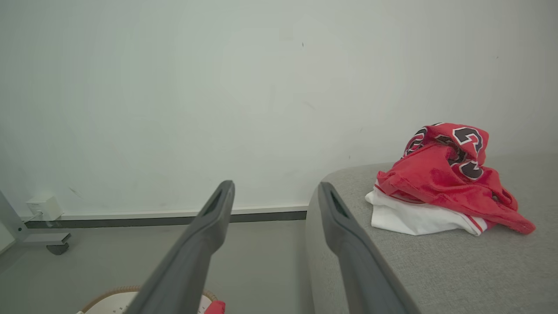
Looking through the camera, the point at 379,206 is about 32cm away.
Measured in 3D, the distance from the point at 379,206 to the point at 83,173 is 97cm.
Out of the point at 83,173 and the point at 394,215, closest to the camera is the point at 394,215.
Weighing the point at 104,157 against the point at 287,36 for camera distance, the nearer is the point at 287,36.
